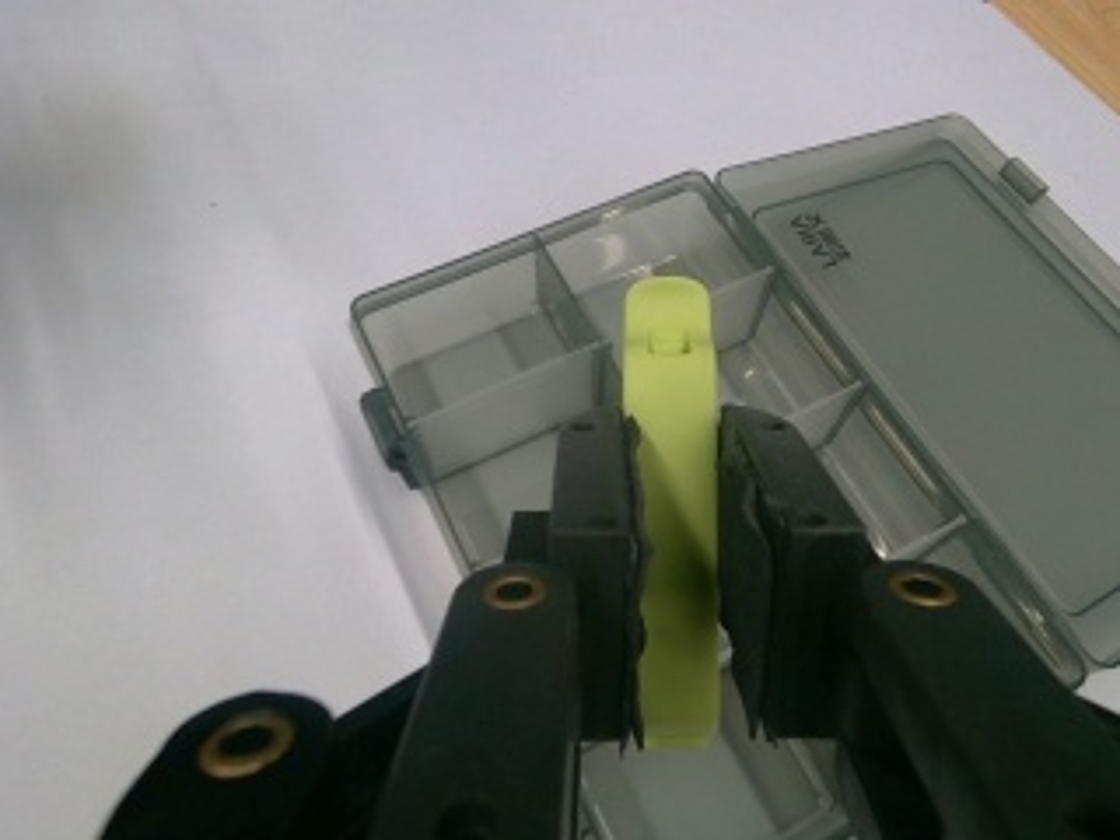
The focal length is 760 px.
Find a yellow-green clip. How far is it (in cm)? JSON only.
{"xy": [673, 509], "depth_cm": 9.3}
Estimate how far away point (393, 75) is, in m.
0.342
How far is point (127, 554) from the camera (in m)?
0.240
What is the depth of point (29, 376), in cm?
26.7
